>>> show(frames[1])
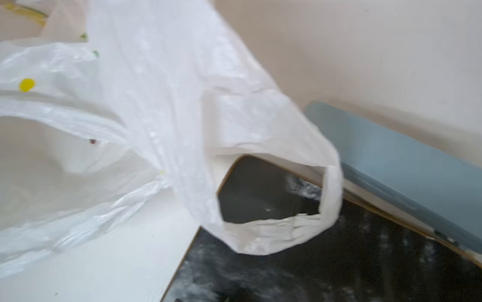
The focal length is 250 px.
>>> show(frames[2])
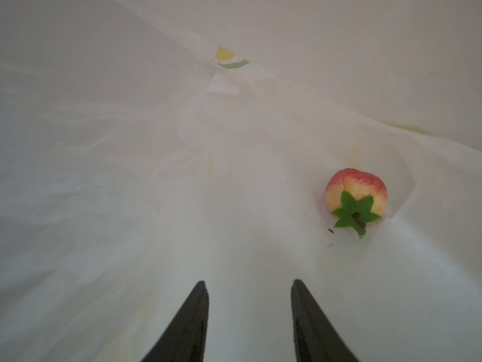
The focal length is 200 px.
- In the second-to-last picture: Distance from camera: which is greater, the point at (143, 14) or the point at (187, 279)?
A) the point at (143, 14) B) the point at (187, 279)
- B) the point at (187, 279)
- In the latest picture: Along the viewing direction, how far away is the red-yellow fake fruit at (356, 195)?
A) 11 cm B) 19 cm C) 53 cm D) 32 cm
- B) 19 cm
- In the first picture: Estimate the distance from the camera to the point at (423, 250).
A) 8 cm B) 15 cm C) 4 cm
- B) 15 cm
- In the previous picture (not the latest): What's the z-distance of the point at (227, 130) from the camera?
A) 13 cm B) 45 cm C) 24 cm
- A) 13 cm
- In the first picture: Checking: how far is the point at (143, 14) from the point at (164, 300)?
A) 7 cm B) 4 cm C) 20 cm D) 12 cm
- C) 20 cm
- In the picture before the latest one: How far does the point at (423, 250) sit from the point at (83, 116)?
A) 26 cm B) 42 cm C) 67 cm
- A) 26 cm
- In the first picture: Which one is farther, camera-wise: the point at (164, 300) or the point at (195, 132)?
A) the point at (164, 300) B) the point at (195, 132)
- A) the point at (164, 300)
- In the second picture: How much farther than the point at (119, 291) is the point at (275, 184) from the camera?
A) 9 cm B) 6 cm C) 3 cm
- B) 6 cm
